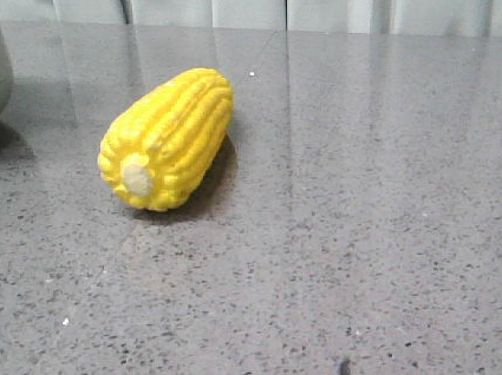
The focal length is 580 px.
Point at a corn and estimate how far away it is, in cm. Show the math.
Pixel: (170, 138)
Opposite edges: (136, 101), (206, 171)
Apparent span = √((206 − 136)² + (171 − 101)²) = 99 px
Physical span ≈ 5.2 cm
Depth = focal length × physical span ÷ apparent span = 580 × 5.2 ÷ 99 = 30.5 cm
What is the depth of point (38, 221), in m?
0.299
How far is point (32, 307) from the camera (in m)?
0.238
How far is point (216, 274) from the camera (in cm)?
26.0
